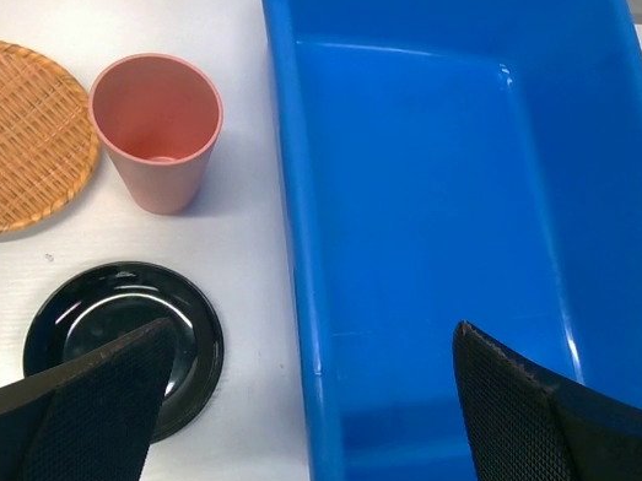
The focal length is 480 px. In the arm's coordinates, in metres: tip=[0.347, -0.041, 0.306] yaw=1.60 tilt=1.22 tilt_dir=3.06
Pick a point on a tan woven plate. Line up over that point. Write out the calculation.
Tan woven plate: at (4, 135)
Where the gripper would land: (227, 394)
Gap right in the picture ≈ -0.202 m
Gap up in the picture ≈ 0.203 m
Picture right, in the arm's axes = (cos(yaw), sin(yaw)) = (cos(1.60), sin(1.60)) = (-0.029, 1.000)
Picture up, in the arm's axes = (-sin(yaw), cos(yaw)) = (-1.000, -0.029)
Move = gap right * picture right + gap up * picture up = -0.202 * (-0.029, 1.000) + 0.203 * (-1.000, -0.029) = (-0.197, -0.208) m
Target = tip + move = (0.347, -0.041) + (-0.197, -0.208) = (0.150, -0.249) m
Distance to move = sqrt((-0.197)^2 + (-0.208)^2) = 0.286 m
Already lined up (within 0.02 m)? 0.286 >= 0.02, so no
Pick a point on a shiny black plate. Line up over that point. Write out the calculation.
Shiny black plate: at (104, 314)
Where the gripper would land: (227, 394)
Gap right in the picture ≈ -0.105 m
Gap up in the picture ≈ 0.059 m
Picture right, in the arm's axes = (cos(yaw), sin(yaw)) = (cos(1.60), sin(1.60)) = (-0.029, 1.000)
Picture up, in the arm's axes = (-sin(yaw), cos(yaw)) = (-1.000, -0.029)
Move = gap right * picture right + gap up * picture up = -0.105 * (-0.029, 1.000) + 0.059 * (-1.000, -0.029) = (-0.056, -0.107) m
Target = tip + move = (0.347, -0.041) + (-0.056, -0.107) = (0.291, -0.148) m
Distance to move = sqrt((-0.056)^2 + (-0.107)^2) = 0.121 m
Already lined up (within 0.02 m)? 0.121 >= 0.02, so no
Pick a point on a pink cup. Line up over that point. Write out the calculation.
Pink cup: at (160, 129)
Where the gripper would land: (227, 394)
Gap right in the picture ≈ -0.077 m
Gap up in the picture ≈ 0.212 m
Picture right, in the arm's axes = (cos(yaw), sin(yaw)) = (cos(1.60), sin(1.60)) = (-0.029, 1.000)
Picture up, in the arm's axes = (-sin(yaw), cos(yaw)) = (-1.000, -0.029)
Move = gap right * picture right + gap up * picture up = -0.077 * (-0.029, 1.000) + 0.212 * (-1.000, -0.029) = (-0.210, -0.083) m
Target = tip + move = (0.347, -0.041) + (-0.210, -0.083) = (0.137, -0.124) m
Distance to move = sqrt((-0.210)^2 + (-0.083)^2) = 0.226 m
Already lined up (within 0.02 m)? 0.226 >= 0.02, so no
